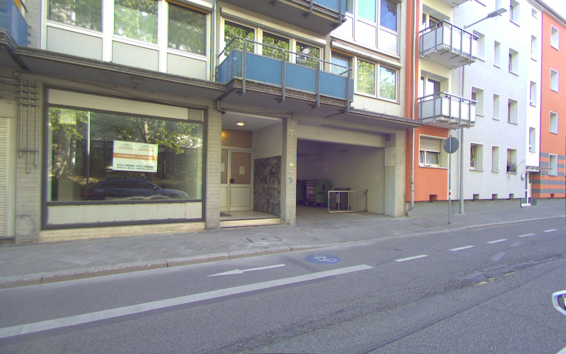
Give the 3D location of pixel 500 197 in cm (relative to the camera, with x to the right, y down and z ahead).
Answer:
(1238, 100, 1669)

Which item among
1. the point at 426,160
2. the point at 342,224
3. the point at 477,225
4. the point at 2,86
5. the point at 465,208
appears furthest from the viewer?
the point at 465,208

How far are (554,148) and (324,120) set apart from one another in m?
20.1

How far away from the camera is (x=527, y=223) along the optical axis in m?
11.1

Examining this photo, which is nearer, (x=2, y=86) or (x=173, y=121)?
(x=2, y=86)

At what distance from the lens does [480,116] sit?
15.2 metres

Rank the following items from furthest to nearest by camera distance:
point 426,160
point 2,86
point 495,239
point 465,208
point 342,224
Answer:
point 465,208 > point 426,160 > point 342,224 > point 495,239 > point 2,86

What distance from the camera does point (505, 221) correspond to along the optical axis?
11740 mm

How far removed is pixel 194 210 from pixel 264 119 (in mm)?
3695

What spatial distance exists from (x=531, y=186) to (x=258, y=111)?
19.8m

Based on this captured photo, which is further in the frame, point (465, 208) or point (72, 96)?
point (465, 208)

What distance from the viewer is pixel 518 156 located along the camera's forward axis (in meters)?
17.4

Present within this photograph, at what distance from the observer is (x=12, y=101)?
6169 mm

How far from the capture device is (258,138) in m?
11.2

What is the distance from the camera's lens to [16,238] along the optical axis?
6150mm

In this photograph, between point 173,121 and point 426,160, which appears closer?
point 173,121

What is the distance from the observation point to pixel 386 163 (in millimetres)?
12445

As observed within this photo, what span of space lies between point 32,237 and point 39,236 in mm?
115

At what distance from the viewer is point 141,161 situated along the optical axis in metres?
7.45

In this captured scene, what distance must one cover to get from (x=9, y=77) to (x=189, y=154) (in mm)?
4417

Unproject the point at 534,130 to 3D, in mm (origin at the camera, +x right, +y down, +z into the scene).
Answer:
(16080, -2995, 18703)

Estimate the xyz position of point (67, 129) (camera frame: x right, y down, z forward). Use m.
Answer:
(-8.06, -1.77, 10.77)

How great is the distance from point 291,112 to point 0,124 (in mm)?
7133
